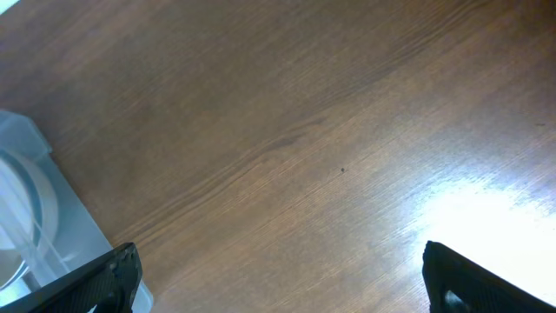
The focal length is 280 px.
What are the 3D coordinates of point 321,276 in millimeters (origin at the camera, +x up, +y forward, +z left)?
(-166, 386, -64)

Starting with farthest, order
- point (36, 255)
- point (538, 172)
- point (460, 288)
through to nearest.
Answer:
1. point (538, 172)
2. point (36, 255)
3. point (460, 288)

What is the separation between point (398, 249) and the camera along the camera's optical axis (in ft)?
1.243

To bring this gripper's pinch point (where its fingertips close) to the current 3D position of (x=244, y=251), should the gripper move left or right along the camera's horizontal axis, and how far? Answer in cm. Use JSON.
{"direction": "left", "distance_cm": 4.3}

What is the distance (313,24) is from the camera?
1.299ft

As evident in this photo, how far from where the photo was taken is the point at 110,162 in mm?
413

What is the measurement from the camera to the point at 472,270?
7.0cm

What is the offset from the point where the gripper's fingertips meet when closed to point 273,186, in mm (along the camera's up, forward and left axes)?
(-8, 299, 3)

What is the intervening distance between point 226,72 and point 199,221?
215 millimetres

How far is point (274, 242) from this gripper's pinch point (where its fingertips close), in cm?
30.9

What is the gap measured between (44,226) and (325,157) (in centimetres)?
37.7

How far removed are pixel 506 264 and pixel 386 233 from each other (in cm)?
16.0

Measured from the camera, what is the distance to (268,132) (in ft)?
1.300

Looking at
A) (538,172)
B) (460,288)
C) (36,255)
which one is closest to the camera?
(460,288)

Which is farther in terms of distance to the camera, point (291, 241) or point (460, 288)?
point (291, 241)

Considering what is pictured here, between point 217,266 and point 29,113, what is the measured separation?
36.8 cm

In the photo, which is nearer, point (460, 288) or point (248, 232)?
point (460, 288)

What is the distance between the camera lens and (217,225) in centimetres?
39.9

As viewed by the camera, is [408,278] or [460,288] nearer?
[460,288]

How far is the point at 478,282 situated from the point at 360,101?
34.5 cm

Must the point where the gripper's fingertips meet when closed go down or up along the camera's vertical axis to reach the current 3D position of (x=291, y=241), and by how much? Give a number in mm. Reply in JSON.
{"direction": "down", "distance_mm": 83}

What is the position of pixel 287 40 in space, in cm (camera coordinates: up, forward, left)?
(16.3, 39.8, -1.7)

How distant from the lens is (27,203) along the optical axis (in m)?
0.335

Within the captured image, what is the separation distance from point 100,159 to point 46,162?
7.1cm

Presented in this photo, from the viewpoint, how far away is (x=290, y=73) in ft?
1.300

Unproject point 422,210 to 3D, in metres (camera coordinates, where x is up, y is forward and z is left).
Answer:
(-0.074, 0.378, -0.198)

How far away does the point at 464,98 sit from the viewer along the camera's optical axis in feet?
1.238
